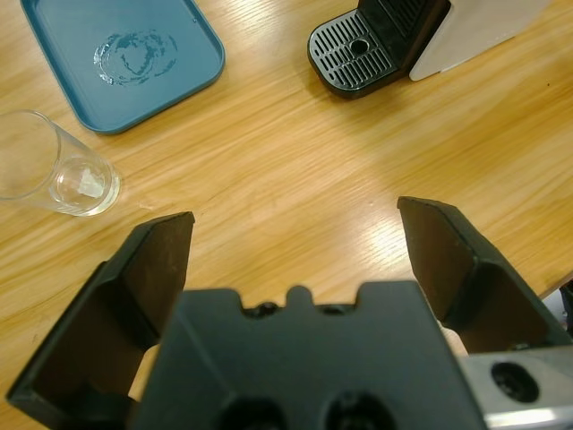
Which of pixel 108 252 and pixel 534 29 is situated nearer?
pixel 108 252

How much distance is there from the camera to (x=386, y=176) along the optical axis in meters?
0.29

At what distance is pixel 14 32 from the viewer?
0.29 m

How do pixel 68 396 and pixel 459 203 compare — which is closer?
pixel 68 396

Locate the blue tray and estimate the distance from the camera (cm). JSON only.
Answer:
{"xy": [126, 63], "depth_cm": 29.0}

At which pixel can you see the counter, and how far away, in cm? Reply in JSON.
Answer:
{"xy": [295, 171], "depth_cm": 28.6}

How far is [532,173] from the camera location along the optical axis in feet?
0.98

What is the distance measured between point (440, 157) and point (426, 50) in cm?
10.7

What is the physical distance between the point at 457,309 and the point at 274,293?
0.20m

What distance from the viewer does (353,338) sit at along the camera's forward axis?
0.05 m

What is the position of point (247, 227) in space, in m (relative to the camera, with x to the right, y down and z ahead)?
(-0.047, -0.004, 0.277)

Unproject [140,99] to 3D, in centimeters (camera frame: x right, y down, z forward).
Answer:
(-16.4, -14.3, 28.6)

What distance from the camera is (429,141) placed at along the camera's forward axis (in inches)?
11.71

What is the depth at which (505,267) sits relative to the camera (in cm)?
6.9

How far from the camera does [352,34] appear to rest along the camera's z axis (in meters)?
0.28

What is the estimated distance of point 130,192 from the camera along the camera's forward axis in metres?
0.28

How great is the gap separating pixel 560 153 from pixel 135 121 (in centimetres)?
47.8

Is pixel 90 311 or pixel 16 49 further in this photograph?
pixel 16 49

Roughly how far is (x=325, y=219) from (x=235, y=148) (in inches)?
4.85
